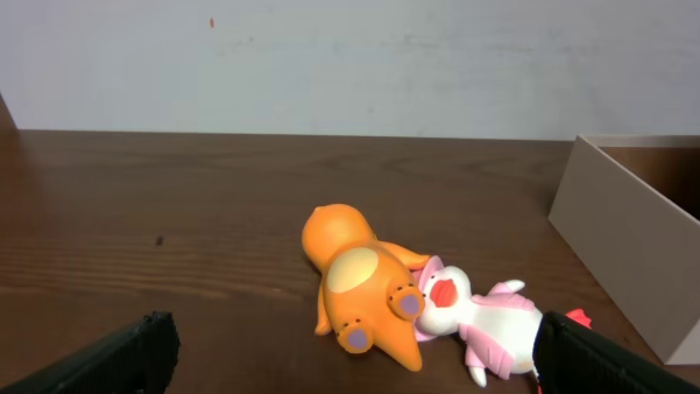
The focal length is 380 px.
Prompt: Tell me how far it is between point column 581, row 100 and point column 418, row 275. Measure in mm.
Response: Close to 474 mm.

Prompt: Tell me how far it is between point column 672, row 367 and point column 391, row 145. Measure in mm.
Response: Close to 414 mm.

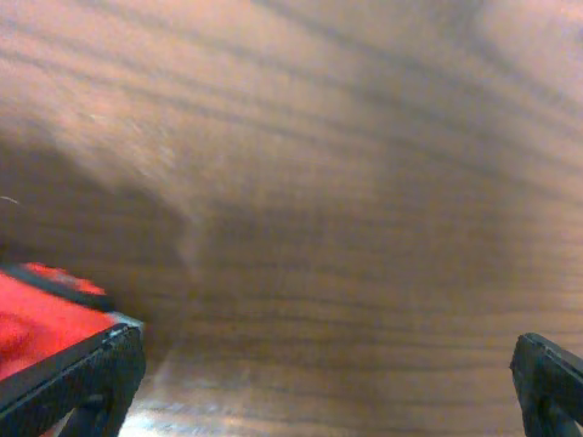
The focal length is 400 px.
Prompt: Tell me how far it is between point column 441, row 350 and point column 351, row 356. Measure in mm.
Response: Close to 35 mm.

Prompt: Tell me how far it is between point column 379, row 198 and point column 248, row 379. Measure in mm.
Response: Close to 80 mm.

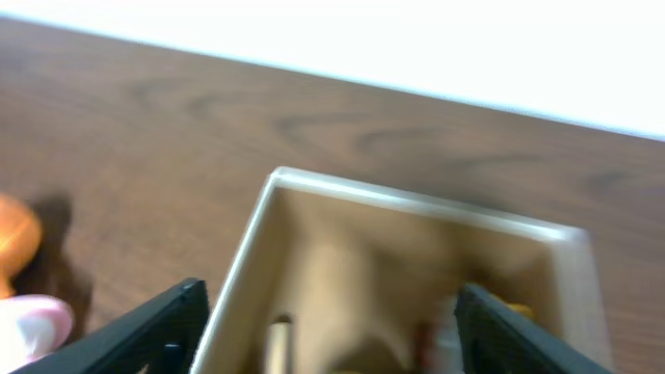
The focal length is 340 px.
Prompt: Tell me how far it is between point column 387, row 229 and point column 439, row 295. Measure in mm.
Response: Close to 86 mm.

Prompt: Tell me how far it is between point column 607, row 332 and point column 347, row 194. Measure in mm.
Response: Close to 237 mm.

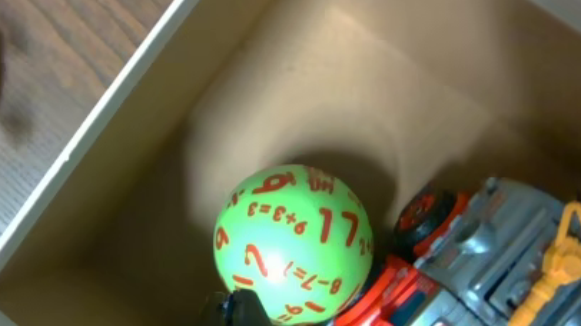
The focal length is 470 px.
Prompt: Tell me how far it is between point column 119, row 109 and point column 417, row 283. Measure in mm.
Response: Close to 126 mm.

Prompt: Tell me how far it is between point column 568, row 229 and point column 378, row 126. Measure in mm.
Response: Close to 92 mm.

